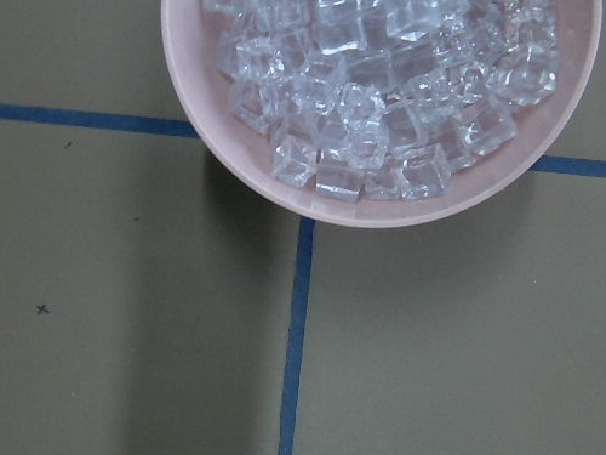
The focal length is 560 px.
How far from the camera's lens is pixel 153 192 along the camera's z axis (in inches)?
14.45

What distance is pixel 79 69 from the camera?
369 mm

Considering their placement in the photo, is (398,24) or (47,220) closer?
(398,24)

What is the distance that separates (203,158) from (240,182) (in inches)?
1.14

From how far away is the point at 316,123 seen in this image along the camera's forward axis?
0.977 feet

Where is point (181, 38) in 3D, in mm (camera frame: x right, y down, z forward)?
(-59, -92, 275)

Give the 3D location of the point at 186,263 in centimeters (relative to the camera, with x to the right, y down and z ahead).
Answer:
(-7.6, 2.4, 36.6)

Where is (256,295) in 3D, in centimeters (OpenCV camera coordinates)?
(-3.0, 4.4, 36.3)

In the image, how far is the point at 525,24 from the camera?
0.283 meters

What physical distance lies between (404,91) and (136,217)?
0.623ft

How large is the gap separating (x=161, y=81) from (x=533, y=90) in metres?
0.226

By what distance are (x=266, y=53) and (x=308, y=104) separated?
0.118 feet

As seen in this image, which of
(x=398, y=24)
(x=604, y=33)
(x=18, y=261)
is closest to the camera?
(x=398, y=24)

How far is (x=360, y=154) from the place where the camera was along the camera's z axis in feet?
0.976

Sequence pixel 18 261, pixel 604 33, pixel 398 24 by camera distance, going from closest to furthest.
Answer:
pixel 398 24 → pixel 604 33 → pixel 18 261

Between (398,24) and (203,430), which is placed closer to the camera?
(398,24)

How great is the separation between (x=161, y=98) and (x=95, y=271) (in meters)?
0.120

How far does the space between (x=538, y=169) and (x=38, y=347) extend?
0.343m

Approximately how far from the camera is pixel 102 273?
0.371 meters

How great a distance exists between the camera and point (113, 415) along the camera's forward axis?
37.2cm

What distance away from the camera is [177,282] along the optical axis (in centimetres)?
36.7

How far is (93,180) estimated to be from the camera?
37.0 cm

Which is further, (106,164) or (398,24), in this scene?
(106,164)
